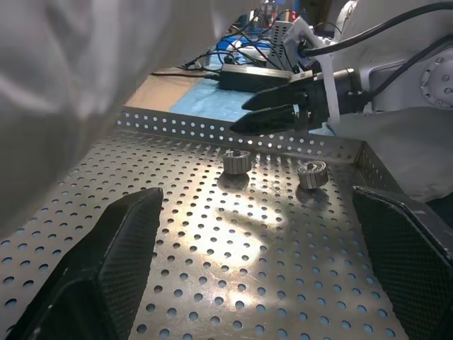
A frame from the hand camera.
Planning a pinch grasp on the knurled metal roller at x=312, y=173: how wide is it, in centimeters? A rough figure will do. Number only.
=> 3
